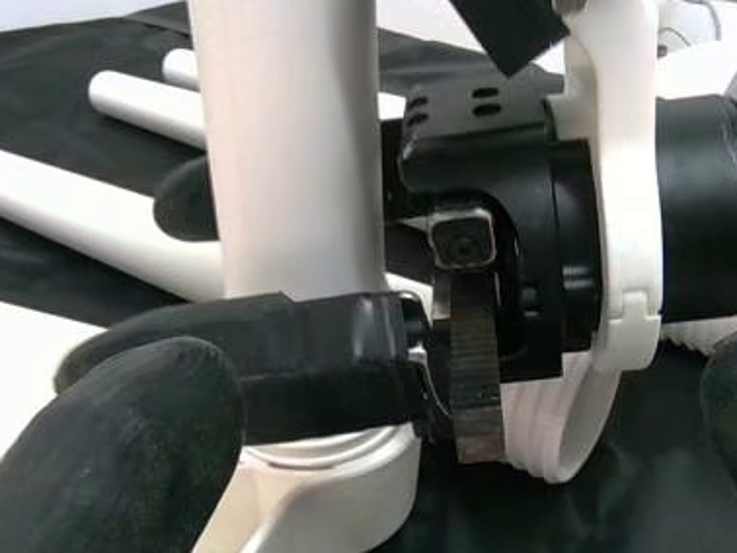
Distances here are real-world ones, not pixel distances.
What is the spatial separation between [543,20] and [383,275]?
0.201 feet

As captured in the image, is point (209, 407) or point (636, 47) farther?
point (636, 47)

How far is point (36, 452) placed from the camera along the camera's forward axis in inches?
2.81

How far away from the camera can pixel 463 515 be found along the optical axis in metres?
0.241

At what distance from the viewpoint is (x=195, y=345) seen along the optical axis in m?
0.095

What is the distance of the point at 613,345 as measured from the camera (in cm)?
14.9

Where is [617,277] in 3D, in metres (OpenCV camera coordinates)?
(0.045, 0.000, 0.140)

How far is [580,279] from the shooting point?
0.472 ft

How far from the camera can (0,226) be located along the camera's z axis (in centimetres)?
38.9

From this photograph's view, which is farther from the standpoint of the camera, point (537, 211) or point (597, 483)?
point (597, 483)

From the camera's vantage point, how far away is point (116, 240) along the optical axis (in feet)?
1.098

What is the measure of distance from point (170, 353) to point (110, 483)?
23 millimetres

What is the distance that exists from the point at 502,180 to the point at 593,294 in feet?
0.089

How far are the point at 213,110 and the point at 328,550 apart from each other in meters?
0.120

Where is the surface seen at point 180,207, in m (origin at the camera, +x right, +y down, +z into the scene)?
(-0.051, -0.019, 0.223)

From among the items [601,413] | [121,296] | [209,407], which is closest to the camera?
[209,407]

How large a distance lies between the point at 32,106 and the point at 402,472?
436mm

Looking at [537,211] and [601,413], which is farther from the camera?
[601,413]

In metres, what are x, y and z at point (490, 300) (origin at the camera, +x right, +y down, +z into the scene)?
(0.023, 0.005, 0.145)

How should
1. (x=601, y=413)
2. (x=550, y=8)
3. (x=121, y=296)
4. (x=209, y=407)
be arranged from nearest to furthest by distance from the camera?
1. (x=209, y=407)
2. (x=550, y=8)
3. (x=601, y=413)
4. (x=121, y=296)

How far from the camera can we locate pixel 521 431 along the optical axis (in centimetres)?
22.7

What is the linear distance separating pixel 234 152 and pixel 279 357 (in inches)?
2.01

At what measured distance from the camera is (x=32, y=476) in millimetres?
68
